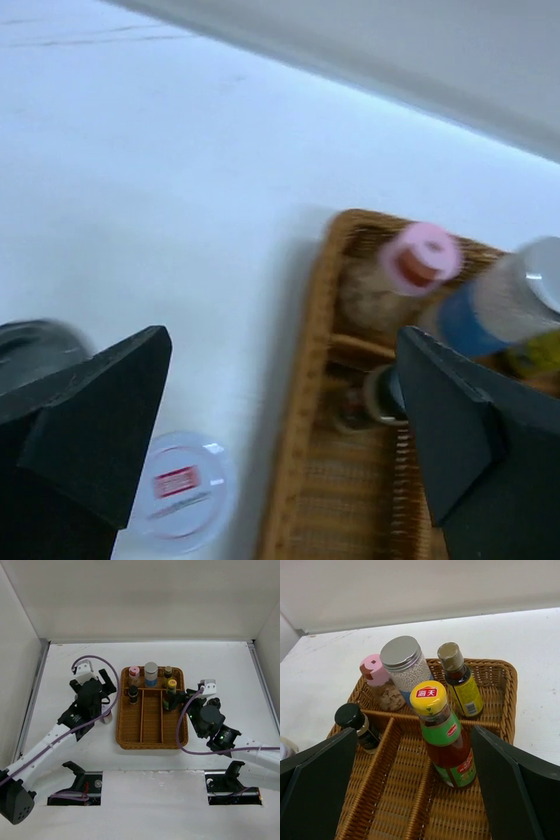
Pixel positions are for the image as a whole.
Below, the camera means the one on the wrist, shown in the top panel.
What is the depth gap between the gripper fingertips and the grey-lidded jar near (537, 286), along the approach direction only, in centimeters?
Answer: 9.9 cm in the pointing direction.
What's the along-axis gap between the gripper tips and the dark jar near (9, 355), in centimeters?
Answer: The dark jar near (9, 355): 2.6 cm.
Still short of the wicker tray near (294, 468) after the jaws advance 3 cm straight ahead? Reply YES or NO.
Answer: NO
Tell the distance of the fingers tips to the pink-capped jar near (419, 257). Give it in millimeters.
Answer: The gap is 198 mm.
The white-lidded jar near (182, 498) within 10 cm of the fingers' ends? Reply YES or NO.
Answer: NO
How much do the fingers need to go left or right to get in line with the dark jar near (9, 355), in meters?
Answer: 0.128 m to the left or so.
